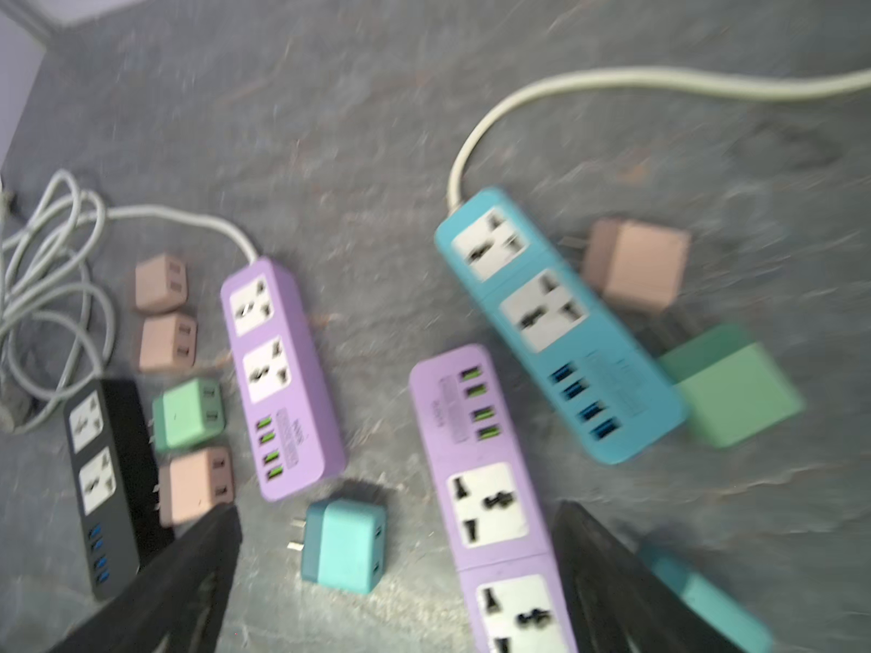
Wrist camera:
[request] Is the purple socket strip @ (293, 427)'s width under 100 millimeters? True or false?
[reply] true
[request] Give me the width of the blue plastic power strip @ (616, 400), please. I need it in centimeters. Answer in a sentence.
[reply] The estimated width of the blue plastic power strip @ (616, 400) is 5.1 centimeters.
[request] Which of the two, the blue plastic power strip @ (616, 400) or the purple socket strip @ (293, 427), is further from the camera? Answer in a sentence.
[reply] Between the purple socket strip @ (293, 427) and the blue plastic power strip @ (616, 400), the one that lies farther from the camera is the purple socket strip.
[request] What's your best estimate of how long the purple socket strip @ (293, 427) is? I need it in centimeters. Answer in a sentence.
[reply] Measured end to end, the purple socket strip @ (293, 427) is approximately 15.6 centimeters.
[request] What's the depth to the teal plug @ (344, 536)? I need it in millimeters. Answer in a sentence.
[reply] The distance between the lens and the teal plug @ (344, 536) is 216 millimeters.
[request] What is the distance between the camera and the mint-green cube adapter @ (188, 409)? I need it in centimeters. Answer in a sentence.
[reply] The z-distance from the camera to the mint-green cube adapter @ (188, 409) is 27.9 centimeters.
